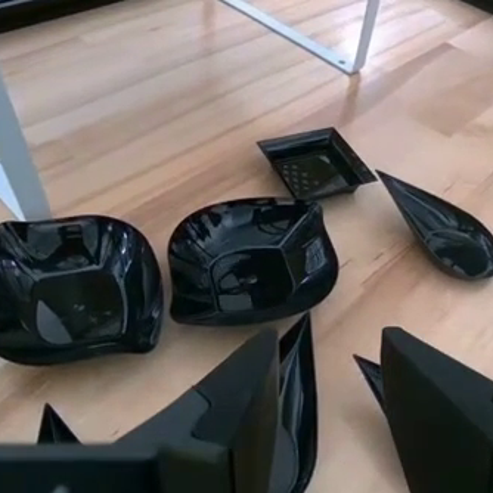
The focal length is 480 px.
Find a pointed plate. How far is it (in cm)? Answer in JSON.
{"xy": [458, 241], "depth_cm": 30.3}
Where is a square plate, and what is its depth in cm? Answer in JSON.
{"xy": [321, 169], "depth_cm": 33.8}
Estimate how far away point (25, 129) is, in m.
0.341
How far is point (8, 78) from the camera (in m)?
0.377
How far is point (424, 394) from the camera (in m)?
0.079
